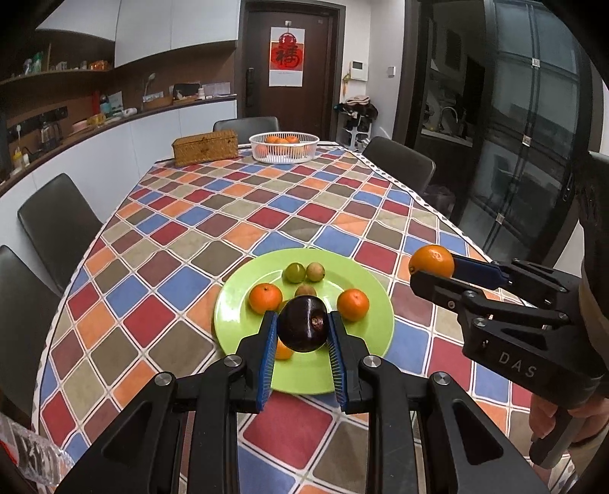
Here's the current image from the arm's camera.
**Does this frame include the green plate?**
yes

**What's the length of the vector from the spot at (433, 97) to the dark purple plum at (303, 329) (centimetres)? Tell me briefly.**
Looks like 302.9 cm.

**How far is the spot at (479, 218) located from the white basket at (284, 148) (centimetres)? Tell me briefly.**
Around 126.0 cm.

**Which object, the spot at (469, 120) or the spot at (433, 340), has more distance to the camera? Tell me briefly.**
The spot at (469, 120) sits farther back.

